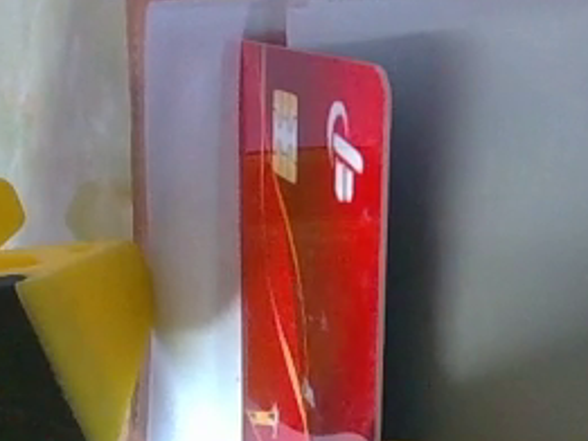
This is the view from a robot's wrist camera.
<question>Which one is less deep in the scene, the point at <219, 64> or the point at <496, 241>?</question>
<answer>The point at <496, 241></answer>
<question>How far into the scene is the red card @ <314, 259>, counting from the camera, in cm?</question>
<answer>Approx. 11.1 cm</answer>
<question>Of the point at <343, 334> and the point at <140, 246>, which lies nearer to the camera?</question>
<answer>The point at <343, 334></answer>
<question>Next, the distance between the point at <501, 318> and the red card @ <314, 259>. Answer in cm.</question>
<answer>Approx. 2.6 cm</answer>
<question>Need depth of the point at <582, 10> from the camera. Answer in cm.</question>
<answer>Approx. 8.4 cm</answer>
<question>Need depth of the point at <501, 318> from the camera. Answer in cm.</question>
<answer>Approx. 9.6 cm</answer>
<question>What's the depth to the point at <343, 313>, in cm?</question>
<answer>Approx. 10.5 cm</answer>
